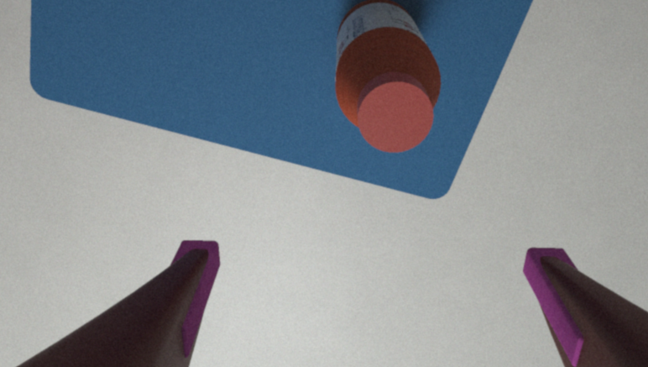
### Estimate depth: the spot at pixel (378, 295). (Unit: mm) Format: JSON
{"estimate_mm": 426}

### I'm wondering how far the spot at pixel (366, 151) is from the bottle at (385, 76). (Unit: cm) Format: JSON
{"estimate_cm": 15.2}

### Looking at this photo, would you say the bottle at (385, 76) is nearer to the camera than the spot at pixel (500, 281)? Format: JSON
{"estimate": true}

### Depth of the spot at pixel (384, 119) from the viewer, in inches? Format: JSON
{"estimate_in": 8.4}

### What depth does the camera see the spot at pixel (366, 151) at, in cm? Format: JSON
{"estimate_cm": 36.6}

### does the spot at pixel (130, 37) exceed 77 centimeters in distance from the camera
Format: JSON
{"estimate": false}

